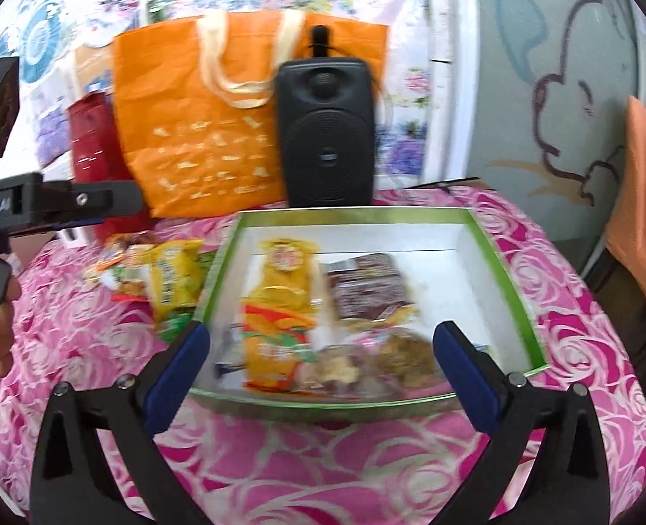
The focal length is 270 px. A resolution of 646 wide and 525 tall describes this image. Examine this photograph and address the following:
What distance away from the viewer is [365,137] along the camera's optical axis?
289mm

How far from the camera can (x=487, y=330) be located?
0.242 meters

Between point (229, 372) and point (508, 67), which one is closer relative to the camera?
point (229, 372)

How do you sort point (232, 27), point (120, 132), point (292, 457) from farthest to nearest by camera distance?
point (120, 132) → point (232, 27) → point (292, 457)

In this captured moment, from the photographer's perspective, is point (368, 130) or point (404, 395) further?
point (368, 130)

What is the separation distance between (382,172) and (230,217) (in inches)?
11.31

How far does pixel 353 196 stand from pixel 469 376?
0.289 m

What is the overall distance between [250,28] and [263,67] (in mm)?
69

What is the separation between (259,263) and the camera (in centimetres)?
33.2

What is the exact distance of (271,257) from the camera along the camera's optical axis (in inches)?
10.61

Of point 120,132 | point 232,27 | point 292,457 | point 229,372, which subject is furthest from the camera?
point 120,132

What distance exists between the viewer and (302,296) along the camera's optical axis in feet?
0.840

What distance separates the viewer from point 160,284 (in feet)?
0.825

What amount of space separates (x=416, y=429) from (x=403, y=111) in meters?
0.460

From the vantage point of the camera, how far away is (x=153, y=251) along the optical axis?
276 mm

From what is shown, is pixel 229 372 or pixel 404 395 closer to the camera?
pixel 404 395

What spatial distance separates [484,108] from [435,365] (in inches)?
18.64

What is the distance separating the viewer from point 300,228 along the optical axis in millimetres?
311

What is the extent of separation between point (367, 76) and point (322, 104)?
0.062m

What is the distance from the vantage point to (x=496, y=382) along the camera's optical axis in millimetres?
66

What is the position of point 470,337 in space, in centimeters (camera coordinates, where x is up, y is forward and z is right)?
(-7.9, 24.0, 15.1)

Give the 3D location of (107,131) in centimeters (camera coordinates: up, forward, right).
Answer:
(21.2, 29.8, -36.0)

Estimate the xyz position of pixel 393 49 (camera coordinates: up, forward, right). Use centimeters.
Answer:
(34.1, 32.2, 11.7)
